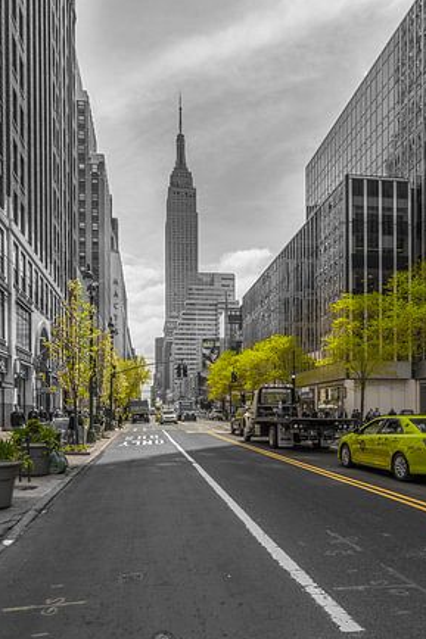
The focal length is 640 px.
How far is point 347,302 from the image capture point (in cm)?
4591

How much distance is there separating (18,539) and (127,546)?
72.4 inches

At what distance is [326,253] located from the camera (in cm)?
7115

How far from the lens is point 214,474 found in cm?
1645

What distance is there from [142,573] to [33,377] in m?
53.5

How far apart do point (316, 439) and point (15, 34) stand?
4433 cm

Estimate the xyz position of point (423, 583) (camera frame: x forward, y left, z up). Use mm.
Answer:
(6021, -2029, -2549)

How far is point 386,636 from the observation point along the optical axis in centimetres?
468

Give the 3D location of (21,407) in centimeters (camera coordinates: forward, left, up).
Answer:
(5482, 1612, -743)

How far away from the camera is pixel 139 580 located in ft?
21.3

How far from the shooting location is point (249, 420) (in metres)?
31.5

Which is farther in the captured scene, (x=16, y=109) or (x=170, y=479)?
(x=16, y=109)

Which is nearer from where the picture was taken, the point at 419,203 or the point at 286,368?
the point at 419,203

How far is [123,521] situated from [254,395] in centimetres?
2198

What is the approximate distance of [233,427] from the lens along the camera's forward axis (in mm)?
40736

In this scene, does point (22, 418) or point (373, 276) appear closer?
point (22, 418)

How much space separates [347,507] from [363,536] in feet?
7.77

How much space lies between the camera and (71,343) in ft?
101

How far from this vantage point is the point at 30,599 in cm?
597

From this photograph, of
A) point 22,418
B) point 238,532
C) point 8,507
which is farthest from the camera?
point 22,418

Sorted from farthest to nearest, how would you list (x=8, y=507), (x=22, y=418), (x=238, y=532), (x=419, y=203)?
(x=419, y=203)
(x=22, y=418)
(x=8, y=507)
(x=238, y=532)

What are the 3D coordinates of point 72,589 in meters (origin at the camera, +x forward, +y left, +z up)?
(6.26, 1.36, -2.64)

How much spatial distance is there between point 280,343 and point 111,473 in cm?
5502
